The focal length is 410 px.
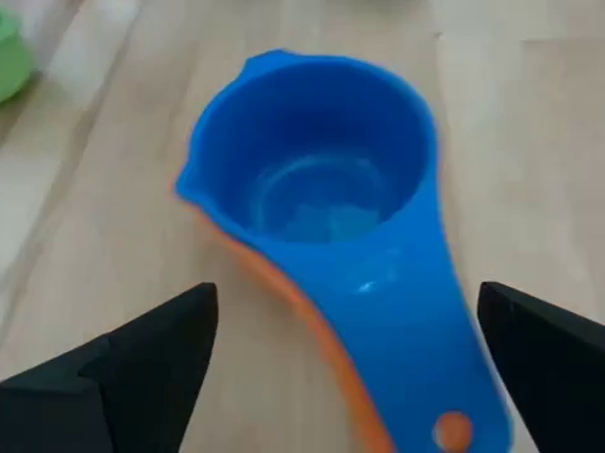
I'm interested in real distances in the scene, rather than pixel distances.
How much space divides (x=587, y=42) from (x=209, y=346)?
0.25 m

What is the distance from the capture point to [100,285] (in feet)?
0.57

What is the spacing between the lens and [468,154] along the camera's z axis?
0.621 ft

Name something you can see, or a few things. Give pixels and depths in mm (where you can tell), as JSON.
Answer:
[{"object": "orange cup", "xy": [329, 342]}, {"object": "light blue cup", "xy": [324, 227], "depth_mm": 163}]

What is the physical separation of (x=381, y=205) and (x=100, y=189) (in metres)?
0.14

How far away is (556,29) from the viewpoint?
22.4cm

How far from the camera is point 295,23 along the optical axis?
24.8cm

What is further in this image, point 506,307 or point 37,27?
point 37,27

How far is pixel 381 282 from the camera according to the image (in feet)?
0.35

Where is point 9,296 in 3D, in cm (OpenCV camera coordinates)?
(-12.6, 3.0, 17.5)

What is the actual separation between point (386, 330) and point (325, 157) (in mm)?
90

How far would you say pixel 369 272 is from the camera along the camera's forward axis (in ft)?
0.35

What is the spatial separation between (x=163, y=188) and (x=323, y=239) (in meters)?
0.09

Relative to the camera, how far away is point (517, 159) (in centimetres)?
18.5

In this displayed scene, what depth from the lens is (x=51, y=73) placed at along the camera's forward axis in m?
0.25

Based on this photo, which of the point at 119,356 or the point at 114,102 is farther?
the point at 114,102

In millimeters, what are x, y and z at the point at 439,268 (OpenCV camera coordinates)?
(37, 11, 109)

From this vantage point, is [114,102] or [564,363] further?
[114,102]
